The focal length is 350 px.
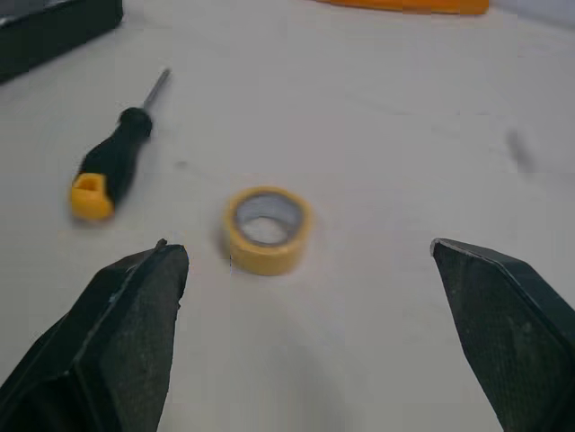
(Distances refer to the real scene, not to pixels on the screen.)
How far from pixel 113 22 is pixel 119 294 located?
1.126 feet

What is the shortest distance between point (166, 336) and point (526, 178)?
30.8cm

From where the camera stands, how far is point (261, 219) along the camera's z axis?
0.646 ft

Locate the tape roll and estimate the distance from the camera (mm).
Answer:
(266,229), 194 mm

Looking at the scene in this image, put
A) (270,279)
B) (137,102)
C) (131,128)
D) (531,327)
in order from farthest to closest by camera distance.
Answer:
1. (137,102)
2. (131,128)
3. (270,279)
4. (531,327)

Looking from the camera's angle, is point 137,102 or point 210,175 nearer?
point 210,175

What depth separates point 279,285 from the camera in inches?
7.09

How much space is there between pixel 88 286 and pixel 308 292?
0.12 m

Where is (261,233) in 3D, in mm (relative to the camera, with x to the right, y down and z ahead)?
(-14, 9, 193)

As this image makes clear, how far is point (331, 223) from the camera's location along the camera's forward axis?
0.21 m

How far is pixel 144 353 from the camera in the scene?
6.7 centimetres

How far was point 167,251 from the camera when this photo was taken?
0.09m

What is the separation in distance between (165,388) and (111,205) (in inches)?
5.23

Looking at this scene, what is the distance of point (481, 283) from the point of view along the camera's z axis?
7.7 cm

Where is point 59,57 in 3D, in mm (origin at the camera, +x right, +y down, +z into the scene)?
(-193, -136, 295)

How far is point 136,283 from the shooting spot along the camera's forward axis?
2.70 inches

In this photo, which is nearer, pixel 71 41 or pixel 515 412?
pixel 515 412

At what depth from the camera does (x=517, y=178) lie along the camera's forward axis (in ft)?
0.93
